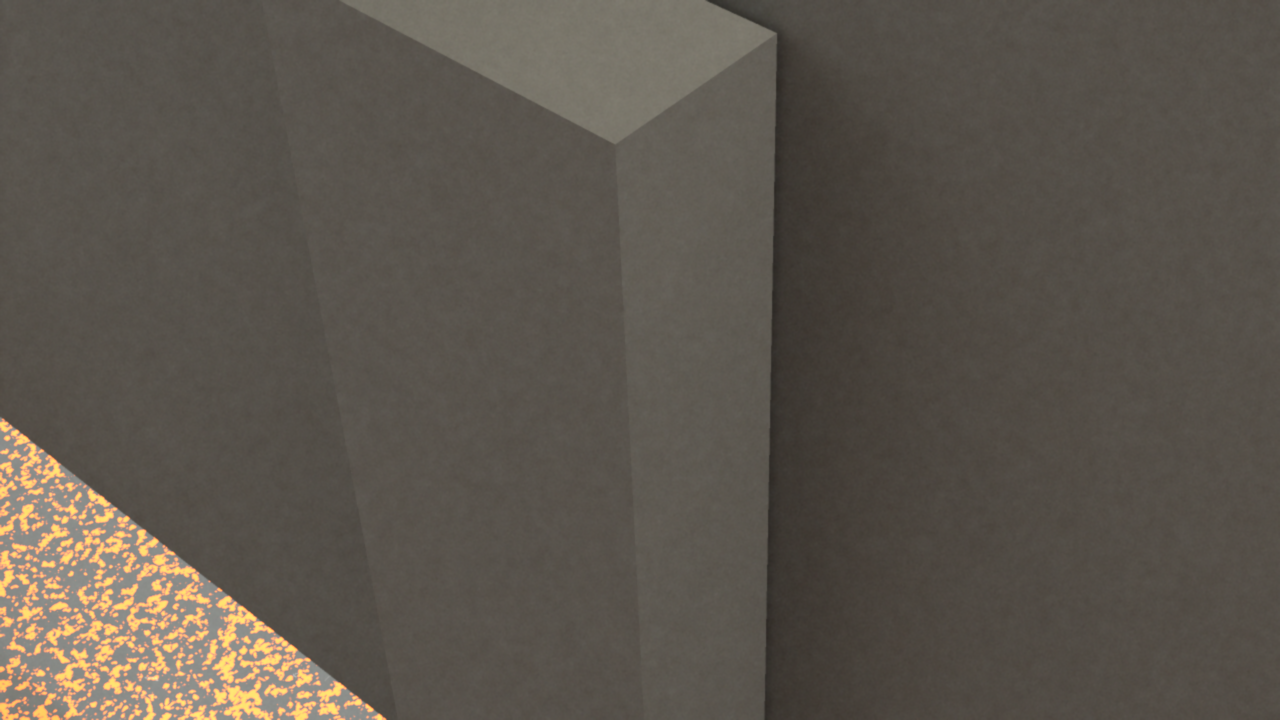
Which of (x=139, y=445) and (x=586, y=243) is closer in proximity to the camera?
(x=586, y=243)

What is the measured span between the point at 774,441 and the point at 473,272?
0.048 metres

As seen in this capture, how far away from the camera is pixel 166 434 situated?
1.299 ft

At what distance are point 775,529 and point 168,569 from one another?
0.305m

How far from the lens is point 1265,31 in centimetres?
16.7

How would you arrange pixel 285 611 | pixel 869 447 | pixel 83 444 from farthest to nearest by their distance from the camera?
pixel 83 444
pixel 285 611
pixel 869 447

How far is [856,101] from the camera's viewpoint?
0.206m

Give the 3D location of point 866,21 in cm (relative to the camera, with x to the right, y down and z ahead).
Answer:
(2.3, -3.4, 19.9)

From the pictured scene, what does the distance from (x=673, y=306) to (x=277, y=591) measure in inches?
8.15

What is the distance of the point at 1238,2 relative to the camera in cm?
16.7

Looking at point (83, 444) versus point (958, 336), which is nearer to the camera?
point (958, 336)

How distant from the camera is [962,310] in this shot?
21.2 centimetres

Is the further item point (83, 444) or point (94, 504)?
point (94, 504)

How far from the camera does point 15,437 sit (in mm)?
566

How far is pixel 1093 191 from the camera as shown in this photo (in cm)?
19.0

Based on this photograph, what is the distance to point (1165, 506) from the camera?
0.207 metres

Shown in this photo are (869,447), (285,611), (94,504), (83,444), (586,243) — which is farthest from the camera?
(94,504)

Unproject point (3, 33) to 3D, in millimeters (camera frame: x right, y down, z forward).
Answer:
(-111, -57, 346)

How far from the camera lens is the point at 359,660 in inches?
15.34

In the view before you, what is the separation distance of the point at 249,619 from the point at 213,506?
12.2cm

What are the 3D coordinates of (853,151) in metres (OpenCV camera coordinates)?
(0.023, -0.022, 0.211)

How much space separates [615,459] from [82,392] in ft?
0.730

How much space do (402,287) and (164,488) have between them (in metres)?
0.192
